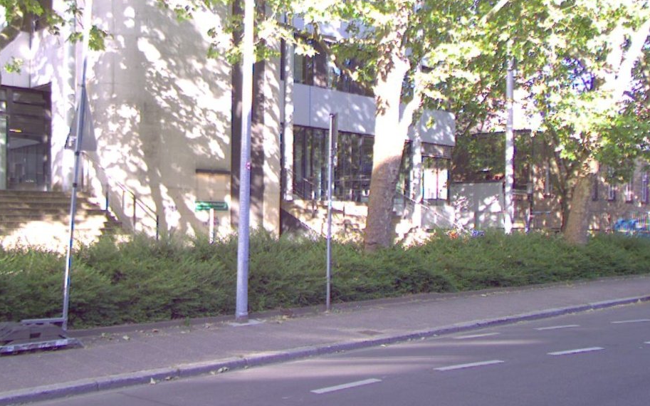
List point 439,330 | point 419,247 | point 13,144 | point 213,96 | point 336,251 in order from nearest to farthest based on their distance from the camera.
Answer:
1. point 439,330
2. point 336,251
3. point 419,247
4. point 213,96
5. point 13,144

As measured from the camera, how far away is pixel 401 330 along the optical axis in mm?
10440

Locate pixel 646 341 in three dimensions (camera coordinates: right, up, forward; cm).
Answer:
(420, -177, 1000)

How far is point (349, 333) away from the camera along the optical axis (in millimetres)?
9906

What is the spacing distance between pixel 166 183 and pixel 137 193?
3.09 ft

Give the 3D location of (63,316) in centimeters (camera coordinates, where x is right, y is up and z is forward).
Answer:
(-312, -130, 810)

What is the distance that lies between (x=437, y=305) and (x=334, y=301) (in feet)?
6.41

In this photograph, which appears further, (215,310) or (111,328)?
(215,310)

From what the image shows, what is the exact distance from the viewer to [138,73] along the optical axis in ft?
61.3

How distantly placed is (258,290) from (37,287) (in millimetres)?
3843

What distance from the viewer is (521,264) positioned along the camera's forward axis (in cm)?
1752

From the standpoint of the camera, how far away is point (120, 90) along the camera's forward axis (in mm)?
18550

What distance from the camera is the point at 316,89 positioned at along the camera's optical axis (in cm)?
3083

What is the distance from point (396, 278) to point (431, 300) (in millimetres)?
796

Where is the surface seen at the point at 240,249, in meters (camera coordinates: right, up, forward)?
(-1.26, -0.67, 10.46)

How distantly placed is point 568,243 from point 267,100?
9.52m

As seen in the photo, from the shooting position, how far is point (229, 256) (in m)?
12.2

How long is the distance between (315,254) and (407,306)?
191 cm

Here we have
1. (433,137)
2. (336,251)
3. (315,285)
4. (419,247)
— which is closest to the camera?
(315,285)

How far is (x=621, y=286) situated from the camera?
1795cm

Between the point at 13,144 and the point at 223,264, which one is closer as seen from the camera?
the point at 223,264

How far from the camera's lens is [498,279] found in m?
16.9

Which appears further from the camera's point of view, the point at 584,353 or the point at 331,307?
the point at 331,307
